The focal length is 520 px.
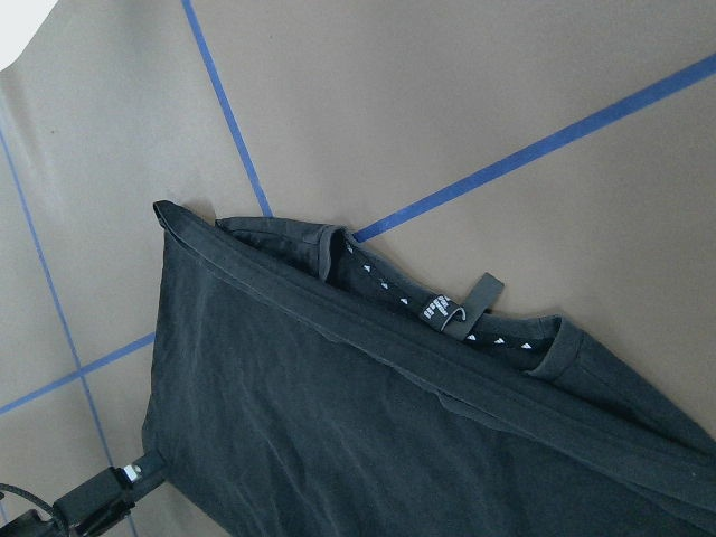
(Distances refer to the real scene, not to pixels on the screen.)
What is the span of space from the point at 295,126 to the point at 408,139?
107mm

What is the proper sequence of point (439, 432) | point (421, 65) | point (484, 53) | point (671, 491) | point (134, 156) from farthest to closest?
point (134, 156) → point (439, 432) → point (421, 65) → point (484, 53) → point (671, 491)

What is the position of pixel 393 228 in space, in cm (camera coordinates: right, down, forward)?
(2.6, -2.9, 39.7)

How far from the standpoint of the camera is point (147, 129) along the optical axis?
21.25 inches

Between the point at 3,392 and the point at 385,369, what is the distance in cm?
72.1

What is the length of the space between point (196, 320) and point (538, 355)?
1.097ft

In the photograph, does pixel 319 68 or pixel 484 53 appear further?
pixel 319 68

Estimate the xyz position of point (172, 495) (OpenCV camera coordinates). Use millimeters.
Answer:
(-219, 269, 608)

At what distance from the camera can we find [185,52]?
1.619 feet

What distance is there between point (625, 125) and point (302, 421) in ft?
1.127

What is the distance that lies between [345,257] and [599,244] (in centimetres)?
18.7

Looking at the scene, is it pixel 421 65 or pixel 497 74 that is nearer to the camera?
pixel 497 74

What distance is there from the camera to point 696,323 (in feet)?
0.987

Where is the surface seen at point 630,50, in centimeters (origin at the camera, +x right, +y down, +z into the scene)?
(15.7, -12.5, 29.9)

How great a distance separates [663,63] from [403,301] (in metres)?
0.224

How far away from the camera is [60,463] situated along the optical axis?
0.744m

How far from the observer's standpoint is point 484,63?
0.344 meters

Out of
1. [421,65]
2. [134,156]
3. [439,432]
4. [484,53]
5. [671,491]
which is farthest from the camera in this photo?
[134,156]

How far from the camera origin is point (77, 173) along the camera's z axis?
62.0cm

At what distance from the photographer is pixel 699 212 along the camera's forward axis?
292 millimetres

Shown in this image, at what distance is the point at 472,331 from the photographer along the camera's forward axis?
0.368 m

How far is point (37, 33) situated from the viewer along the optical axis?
2.047 feet

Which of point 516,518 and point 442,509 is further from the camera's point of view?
point 442,509
